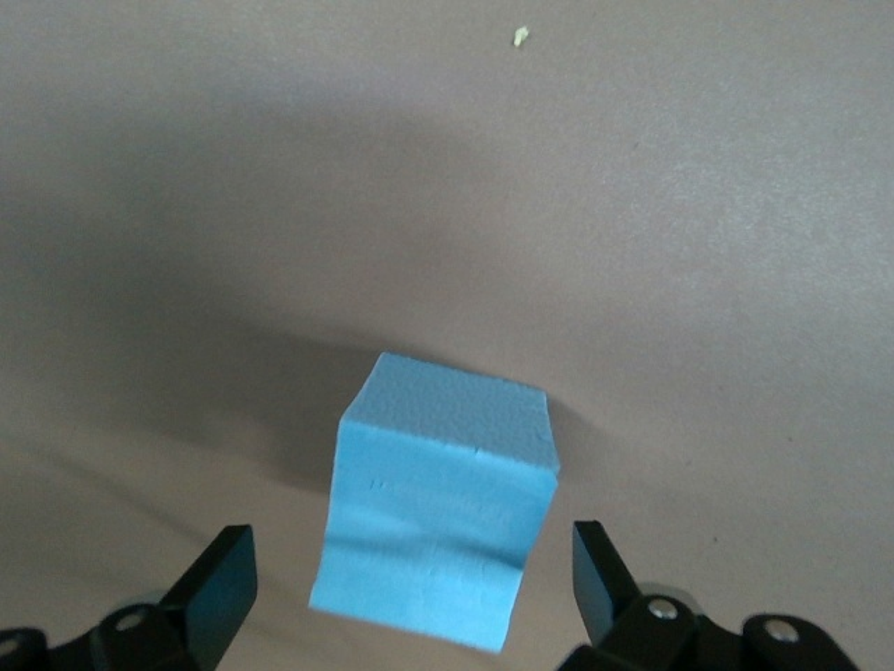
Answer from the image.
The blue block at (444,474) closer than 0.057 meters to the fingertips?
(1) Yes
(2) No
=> 1
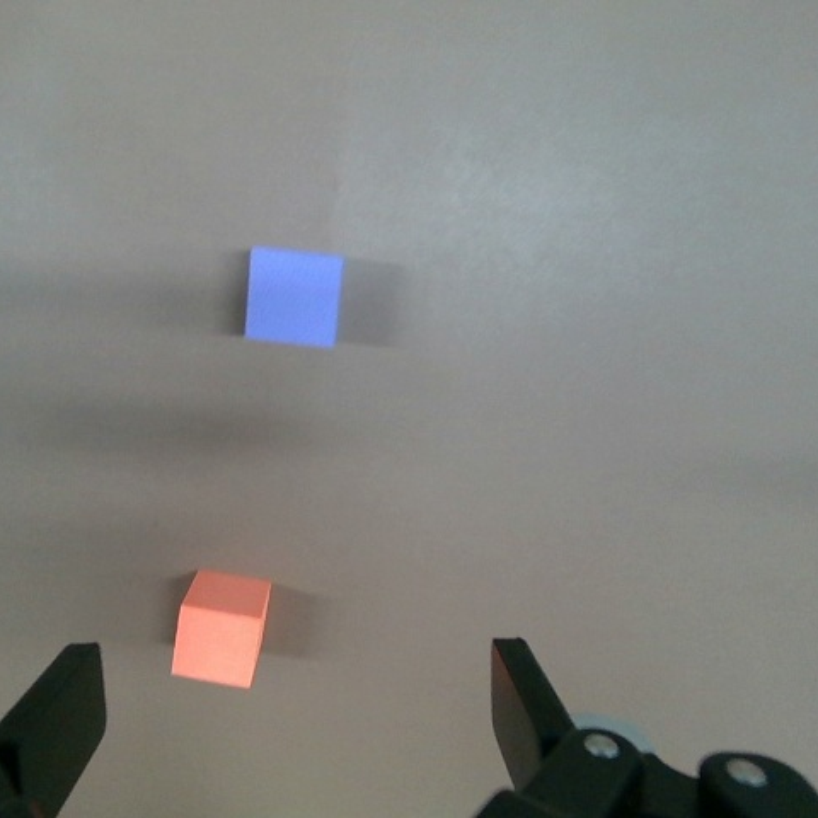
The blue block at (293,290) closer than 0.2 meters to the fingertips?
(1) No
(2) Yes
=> 1
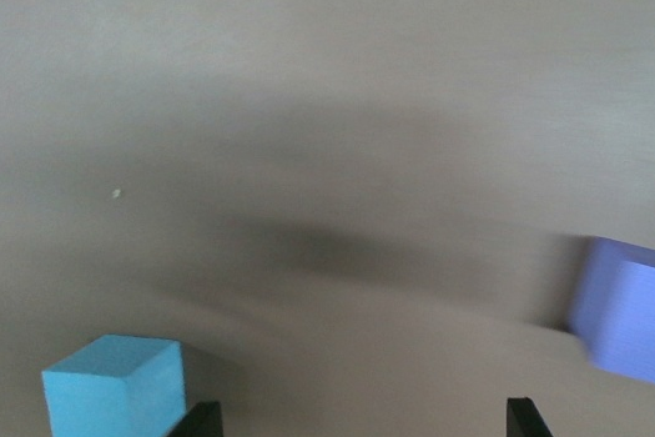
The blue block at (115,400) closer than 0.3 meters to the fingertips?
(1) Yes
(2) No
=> 1
